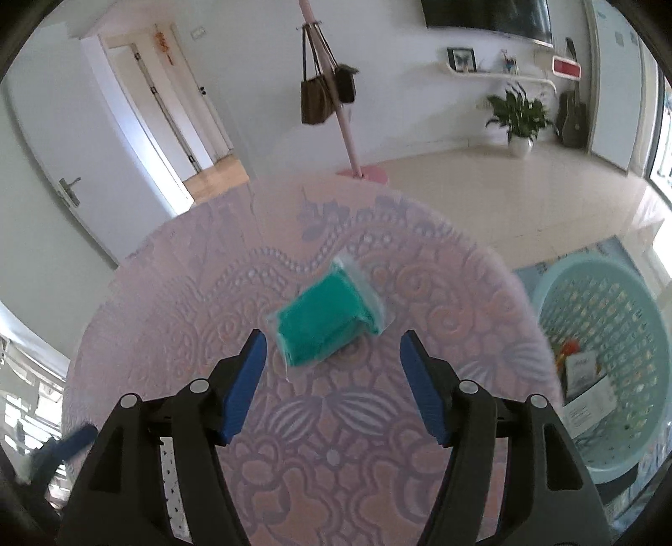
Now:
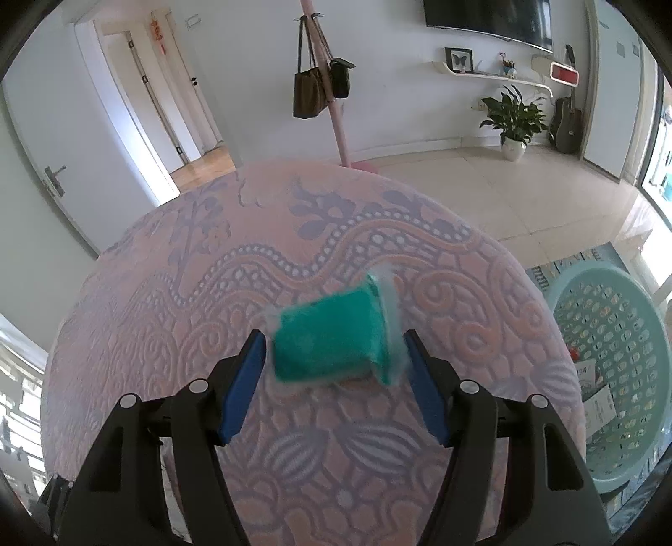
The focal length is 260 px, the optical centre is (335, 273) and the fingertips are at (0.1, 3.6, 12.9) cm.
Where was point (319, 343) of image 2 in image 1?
[315, 329]
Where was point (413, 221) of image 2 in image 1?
[399, 223]
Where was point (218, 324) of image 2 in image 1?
[233, 314]
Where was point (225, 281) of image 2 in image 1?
[240, 279]
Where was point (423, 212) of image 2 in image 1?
[409, 214]
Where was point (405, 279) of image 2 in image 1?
[389, 271]
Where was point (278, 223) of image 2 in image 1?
[284, 228]
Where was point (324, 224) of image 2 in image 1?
[323, 228]
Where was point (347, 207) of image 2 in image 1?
[343, 212]
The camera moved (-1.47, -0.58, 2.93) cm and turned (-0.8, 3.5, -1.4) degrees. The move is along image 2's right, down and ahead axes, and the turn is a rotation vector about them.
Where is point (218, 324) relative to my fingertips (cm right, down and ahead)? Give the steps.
Same point in image 1: (233, 314)
Lens distortion: too large to triangulate
Depth by eye ≈ 15.7 cm
Right of the camera ≈ -7.8 cm
Down from the camera ≈ 3.3 cm
From the fingertips = (right, down, depth) − fingertips = (-7.8, 3.3, 15.7) − (0.1, 3.6, 12.9) = (-7.9, -0.3, 2.8) cm
Between the fingers? no
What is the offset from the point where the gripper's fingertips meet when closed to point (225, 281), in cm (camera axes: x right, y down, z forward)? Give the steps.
Same point in image 1: (240, 279)
Lens distortion: small
With the camera's turn undone = (240, 279) rotated by (0.8, -3.5, 1.4) degrees = (222, 273)
Shift in y = 273 − 281 = -8 px, too small to triangulate
Depth by eye ≈ 17.7 cm
Right of the camera ≈ -8.0 cm
Down from the camera ≈ 0.6 cm
From the fingertips = (right, down, depth) − fingertips = (-8.0, 0.6, 17.7) − (0.1, 3.6, 12.9) = (-8.1, -3.0, 4.8) cm
Between the fingers? no
